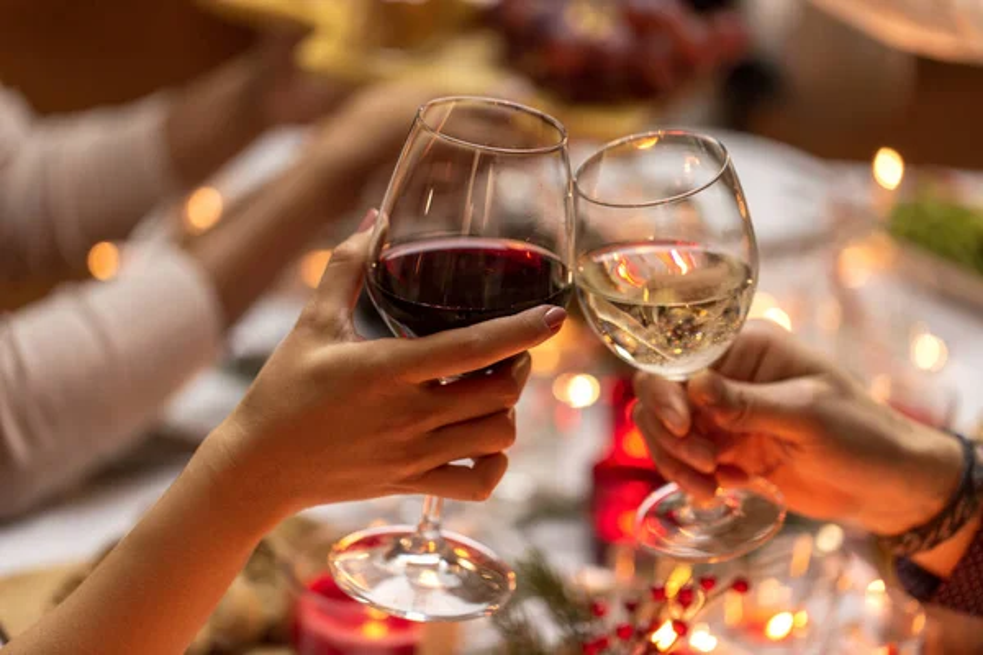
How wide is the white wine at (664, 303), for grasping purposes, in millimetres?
Approx. 71 millimetres
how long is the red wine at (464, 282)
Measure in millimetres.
Approx. 78 millimetres
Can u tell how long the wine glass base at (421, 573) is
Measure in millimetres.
Approx. 78 millimetres
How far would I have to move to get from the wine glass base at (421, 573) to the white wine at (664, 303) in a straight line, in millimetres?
Approx. 152 millimetres
